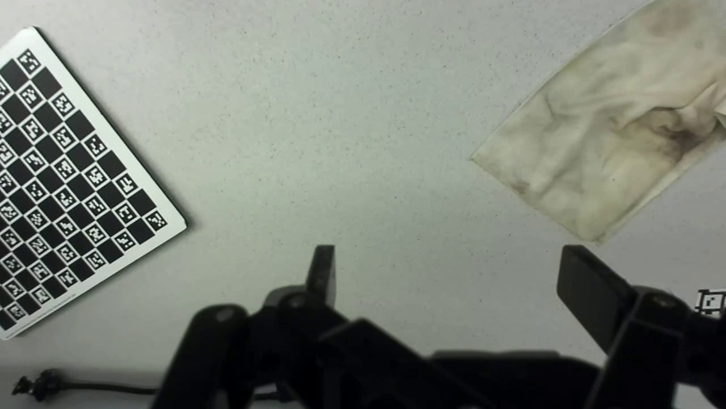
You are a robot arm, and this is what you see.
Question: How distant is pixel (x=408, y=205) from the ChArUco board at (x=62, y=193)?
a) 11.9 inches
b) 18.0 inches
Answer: b)

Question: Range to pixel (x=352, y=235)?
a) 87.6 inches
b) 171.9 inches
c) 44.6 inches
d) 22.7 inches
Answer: d)

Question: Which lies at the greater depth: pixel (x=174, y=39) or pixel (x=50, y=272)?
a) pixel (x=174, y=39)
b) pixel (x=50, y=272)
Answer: b)

